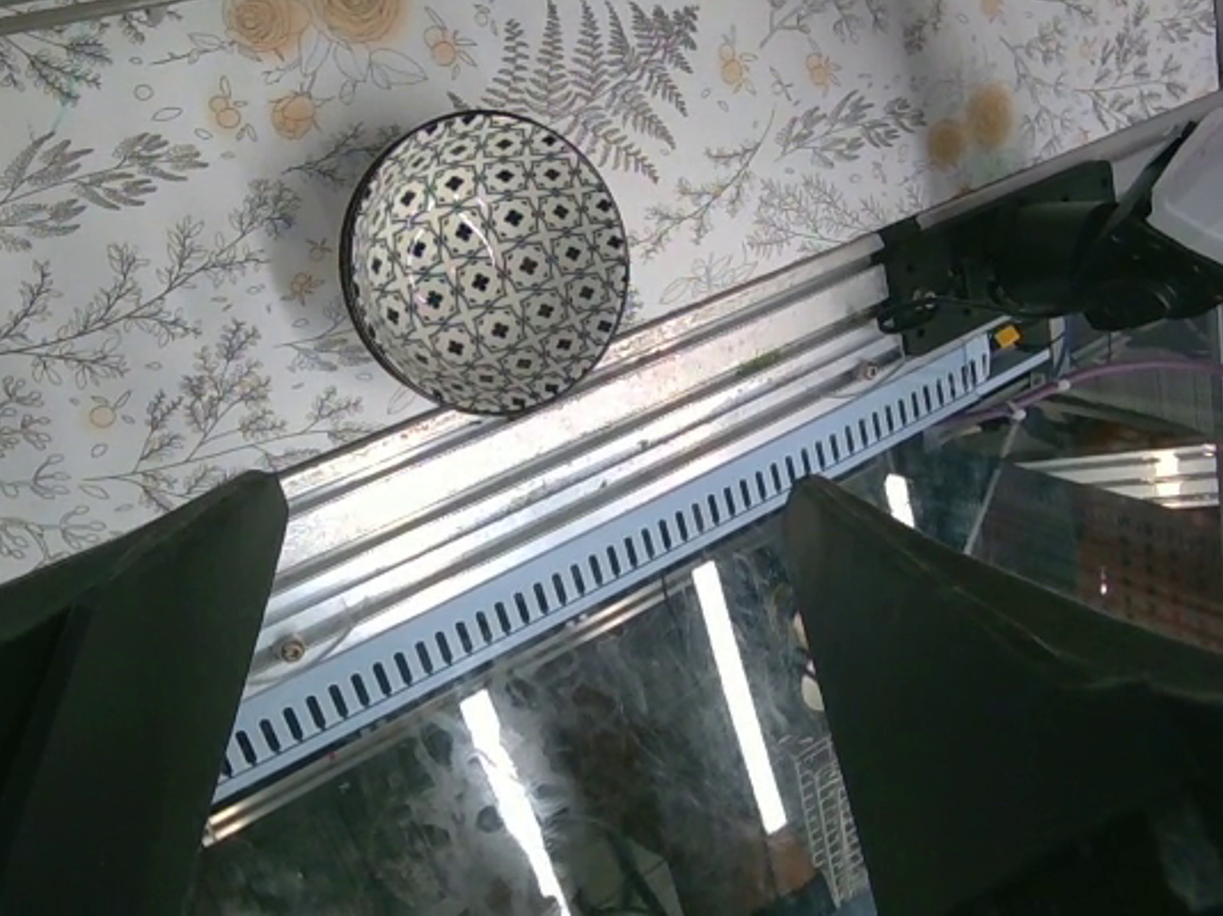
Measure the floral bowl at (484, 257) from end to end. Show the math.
Actual span: about 11.2 cm
Edge pixels: (485, 113), (485, 413)
Span in the image = 413 - 113 = 300 px
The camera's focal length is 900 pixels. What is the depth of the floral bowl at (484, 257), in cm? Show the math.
Distance from the camera = focal length * actual span / span in the image = 900 * 11.2 / 300 = 33.6 cm
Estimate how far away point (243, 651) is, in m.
0.132
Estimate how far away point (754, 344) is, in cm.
48.9
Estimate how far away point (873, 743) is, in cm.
11.2
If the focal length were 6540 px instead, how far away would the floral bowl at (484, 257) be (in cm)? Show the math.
Distance from the camera = focal length * actual span / span in the image = 6540 * 11.2 / 300 = 244.2 cm
